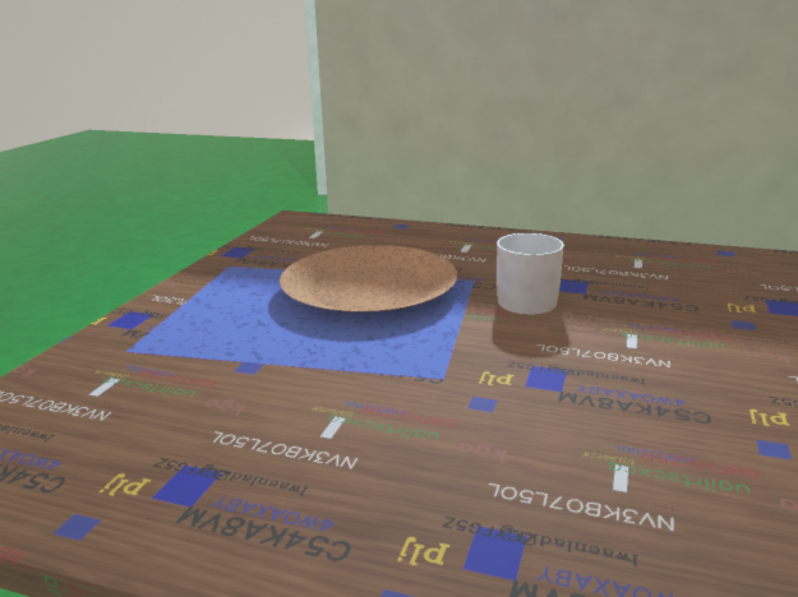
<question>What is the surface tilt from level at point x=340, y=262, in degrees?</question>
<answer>25</answer>
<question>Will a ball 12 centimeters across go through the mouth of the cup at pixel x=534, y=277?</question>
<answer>No</answer>
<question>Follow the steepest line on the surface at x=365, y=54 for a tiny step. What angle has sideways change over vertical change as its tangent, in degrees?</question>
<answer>0</answer>
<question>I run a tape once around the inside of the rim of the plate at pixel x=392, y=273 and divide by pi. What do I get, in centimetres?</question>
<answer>22</answer>
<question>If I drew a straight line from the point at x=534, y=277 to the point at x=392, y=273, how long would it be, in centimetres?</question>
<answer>21</answer>
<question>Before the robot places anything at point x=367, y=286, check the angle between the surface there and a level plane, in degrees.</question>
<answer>0</answer>
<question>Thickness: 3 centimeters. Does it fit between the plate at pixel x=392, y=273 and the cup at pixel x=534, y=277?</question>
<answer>Yes</answer>
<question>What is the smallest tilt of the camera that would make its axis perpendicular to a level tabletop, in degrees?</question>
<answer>66</answer>
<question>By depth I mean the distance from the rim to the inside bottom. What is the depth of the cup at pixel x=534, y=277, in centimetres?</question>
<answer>7</answer>
